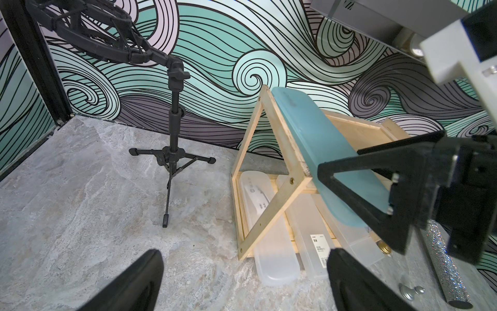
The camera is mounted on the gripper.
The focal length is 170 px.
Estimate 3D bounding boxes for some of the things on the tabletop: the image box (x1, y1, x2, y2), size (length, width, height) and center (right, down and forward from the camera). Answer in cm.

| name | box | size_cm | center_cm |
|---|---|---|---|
| black tripod stand | [129, 56, 216, 228] | [12.6, 10.3, 23.2] | [-13.1, -2.5, 29.8] |

